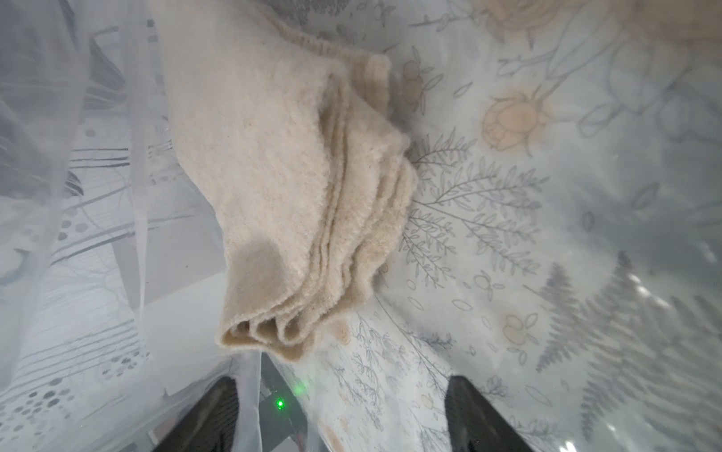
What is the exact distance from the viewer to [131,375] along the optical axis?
0.618m

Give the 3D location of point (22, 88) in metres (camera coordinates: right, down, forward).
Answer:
(-0.419, -0.158, 0.340)

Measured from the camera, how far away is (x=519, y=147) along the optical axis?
0.110 meters

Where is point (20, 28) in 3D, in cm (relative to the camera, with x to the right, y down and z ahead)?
(-39.8, -21.5, 32.0)

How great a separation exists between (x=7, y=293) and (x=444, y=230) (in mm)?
638

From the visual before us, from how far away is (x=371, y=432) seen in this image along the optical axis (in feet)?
0.926

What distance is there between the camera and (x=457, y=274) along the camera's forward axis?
0.148 m

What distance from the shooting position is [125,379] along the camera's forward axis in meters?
0.612

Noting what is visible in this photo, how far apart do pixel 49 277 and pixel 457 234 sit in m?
0.623

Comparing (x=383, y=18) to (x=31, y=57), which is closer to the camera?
(x=383, y=18)

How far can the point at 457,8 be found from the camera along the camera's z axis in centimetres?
11.0

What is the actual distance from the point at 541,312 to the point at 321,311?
0.106 m

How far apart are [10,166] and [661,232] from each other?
61.3cm

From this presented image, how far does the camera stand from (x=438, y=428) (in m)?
0.200

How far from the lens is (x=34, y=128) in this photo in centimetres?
36.1

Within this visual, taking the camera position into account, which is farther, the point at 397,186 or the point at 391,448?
the point at 391,448

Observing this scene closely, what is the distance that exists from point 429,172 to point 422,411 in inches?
6.14

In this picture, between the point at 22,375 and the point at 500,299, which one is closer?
the point at 500,299

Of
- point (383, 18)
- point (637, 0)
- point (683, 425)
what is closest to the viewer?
point (637, 0)

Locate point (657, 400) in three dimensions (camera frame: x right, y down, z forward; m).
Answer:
(0.096, 0.053, 0.105)

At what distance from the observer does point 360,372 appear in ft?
0.853

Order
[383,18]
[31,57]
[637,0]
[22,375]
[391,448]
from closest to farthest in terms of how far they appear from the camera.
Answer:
1. [637,0]
2. [383,18]
3. [391,448]
4. [31,57]
5. [22,375]

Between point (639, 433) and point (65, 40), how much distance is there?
0.597m
